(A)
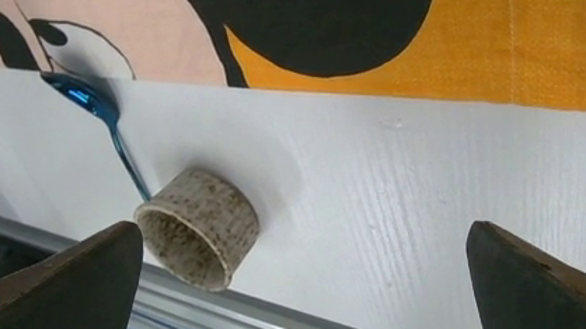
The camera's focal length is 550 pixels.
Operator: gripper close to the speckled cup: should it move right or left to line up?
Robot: Left
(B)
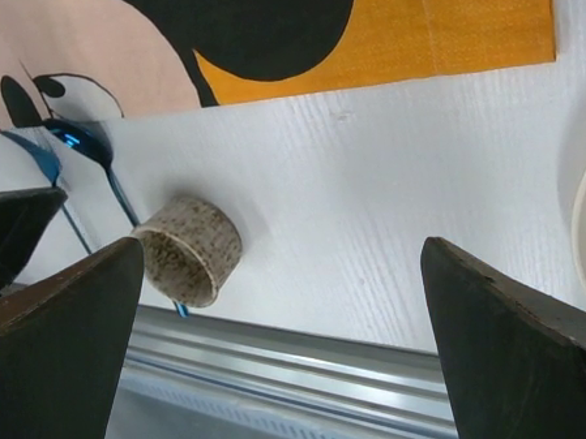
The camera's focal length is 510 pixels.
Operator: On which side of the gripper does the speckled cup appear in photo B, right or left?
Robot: Left
